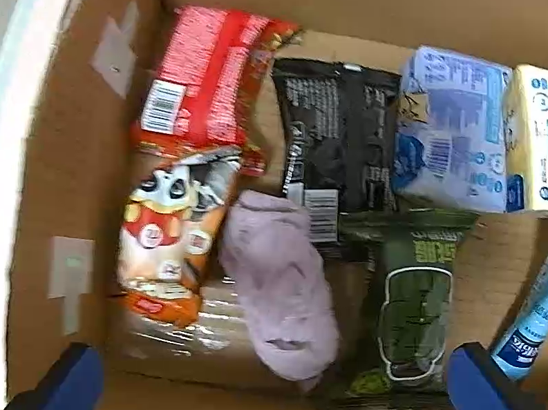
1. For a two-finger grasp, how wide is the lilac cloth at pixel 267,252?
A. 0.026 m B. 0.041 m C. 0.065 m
B. 0.041 m
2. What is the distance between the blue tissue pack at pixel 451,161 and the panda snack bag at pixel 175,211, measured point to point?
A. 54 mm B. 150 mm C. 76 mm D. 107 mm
B. 150 mm
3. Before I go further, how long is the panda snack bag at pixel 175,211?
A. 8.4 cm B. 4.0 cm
A. 8.4 cm
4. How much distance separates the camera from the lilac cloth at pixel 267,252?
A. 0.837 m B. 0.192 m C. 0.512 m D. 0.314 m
B. 0.192 m
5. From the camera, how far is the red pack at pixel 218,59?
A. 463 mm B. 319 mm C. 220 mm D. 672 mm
C. 220 mm
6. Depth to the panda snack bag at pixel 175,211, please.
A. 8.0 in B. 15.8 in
A. 8.0 in
